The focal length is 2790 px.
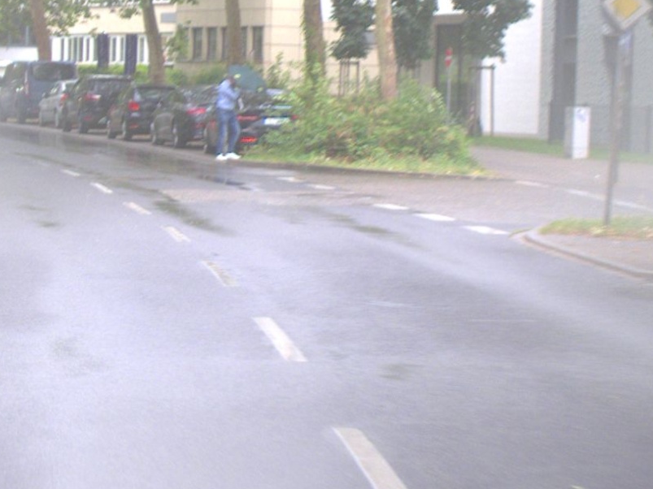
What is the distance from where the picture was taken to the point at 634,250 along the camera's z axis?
82.9 feet

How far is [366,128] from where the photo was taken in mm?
50166

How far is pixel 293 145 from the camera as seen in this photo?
51.6 metres

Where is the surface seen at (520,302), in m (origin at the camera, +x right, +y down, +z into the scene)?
(1.33, 0.39, 19.30)

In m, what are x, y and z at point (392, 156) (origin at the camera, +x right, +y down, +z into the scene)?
(1.14, -1.51, 48.36)

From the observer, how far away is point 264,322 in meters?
17.6

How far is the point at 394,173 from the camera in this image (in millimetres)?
42629

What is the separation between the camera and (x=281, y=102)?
55.9 m

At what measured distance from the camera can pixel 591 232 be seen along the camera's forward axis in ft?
91.7

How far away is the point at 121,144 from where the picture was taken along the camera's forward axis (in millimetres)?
75546

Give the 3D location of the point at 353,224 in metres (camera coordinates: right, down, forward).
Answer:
(0.28, -0.20, 29.04)

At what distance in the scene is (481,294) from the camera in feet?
65.6
